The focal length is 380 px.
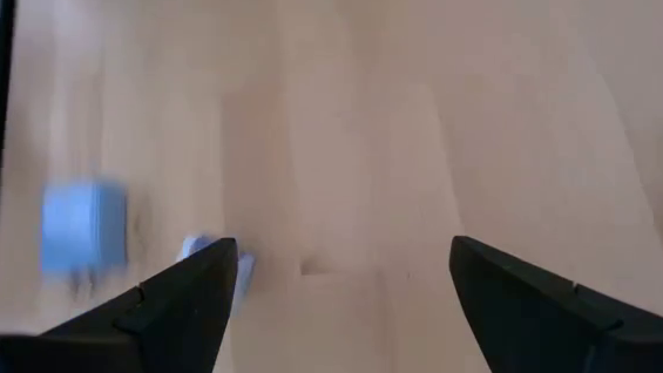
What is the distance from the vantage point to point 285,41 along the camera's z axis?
26.1 cm

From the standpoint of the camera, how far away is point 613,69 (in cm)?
21.6

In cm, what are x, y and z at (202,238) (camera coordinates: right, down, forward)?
(-8.2, 3.3, 23.7)

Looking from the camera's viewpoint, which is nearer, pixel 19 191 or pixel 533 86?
pixel 533 86

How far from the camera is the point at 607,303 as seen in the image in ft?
0.226

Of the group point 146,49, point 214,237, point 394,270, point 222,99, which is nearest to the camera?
point 394,270

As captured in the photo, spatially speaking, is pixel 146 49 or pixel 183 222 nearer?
pixel 183 222

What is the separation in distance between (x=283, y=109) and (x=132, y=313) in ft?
0.662

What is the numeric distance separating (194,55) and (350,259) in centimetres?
18.4

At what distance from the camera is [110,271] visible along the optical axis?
0.813 ft

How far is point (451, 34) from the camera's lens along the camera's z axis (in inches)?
9.39

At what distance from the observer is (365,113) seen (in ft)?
0.783

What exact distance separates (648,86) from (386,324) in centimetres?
19.0

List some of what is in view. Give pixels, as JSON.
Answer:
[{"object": "lavender block", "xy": [196, 246]}]

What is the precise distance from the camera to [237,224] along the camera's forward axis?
239mm

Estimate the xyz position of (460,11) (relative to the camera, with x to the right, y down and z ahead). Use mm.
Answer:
(80, -109, 241)

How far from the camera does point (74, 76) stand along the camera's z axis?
29.1 centimetres

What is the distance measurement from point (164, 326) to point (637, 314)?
0.260 ft
